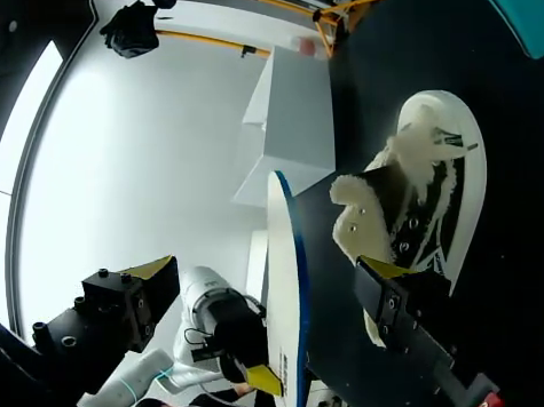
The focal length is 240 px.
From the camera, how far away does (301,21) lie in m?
1.705

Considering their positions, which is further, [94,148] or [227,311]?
[94,148]

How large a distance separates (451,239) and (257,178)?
399mm

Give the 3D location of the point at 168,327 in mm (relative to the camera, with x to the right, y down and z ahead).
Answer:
(-693, 872, 1398)

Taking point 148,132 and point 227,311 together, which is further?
point 148,132

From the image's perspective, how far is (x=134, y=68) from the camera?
1.460m

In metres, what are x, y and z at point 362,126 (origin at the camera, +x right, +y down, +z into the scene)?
(0.149, -0.124, 0.363)

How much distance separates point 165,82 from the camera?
1514 millimetres

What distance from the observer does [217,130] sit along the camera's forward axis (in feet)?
5.251

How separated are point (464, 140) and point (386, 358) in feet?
0.840

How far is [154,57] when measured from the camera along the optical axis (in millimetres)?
1494

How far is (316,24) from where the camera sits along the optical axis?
1584 mm

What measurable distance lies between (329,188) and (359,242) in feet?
0.806

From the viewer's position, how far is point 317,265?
448 mm

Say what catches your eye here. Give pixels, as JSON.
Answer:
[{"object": "insole", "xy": [284, 284]}]

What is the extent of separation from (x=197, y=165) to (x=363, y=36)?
54.57 inches

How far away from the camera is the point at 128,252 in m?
1.404

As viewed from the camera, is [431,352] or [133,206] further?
[133,206]
